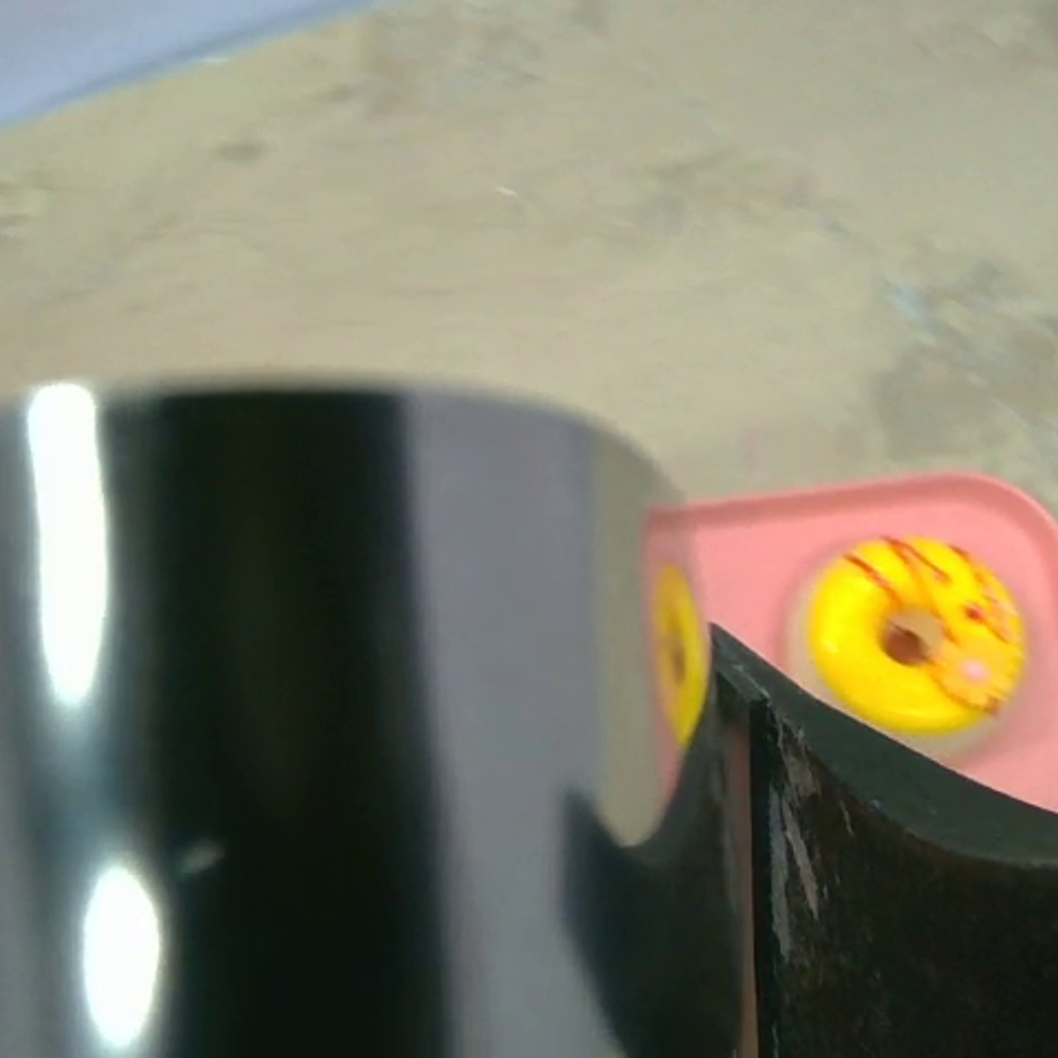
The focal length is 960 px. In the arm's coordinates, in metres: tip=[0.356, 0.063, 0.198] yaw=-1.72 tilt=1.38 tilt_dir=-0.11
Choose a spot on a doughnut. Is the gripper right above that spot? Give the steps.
Doughnut: pixel (909, 622)
Going straight down, the gripper lands at: (631, 843)
Error right in the picture ≈ 0.090 m
Error up in the picture ≈ 0.055 m
Picture right, in the arm's axes = (cos(yaw), sin(yaw)) = (cos(-1.72), sin(-1.72)) = (-0.149, -0.989)
Picture up, in the arm's axes = (-sin(yaw), cos(yaw)) = (0.989, -0.149)
Move = error right × picture right + error up × picture up = 0.090 × (-0.149, -0.989) + 0.055 × (0.989, -0.149) = (0.041, -0.097) m
Target = tip + move = (0.356, 0.063) + (0.041, -0.097) = (0.397, -0.034) m
Length of the move = √(0.041² + (-0.097)²) = 0.105 m
Lined up (within 0.02 m)? 0.105 ≥ 0.02, so no
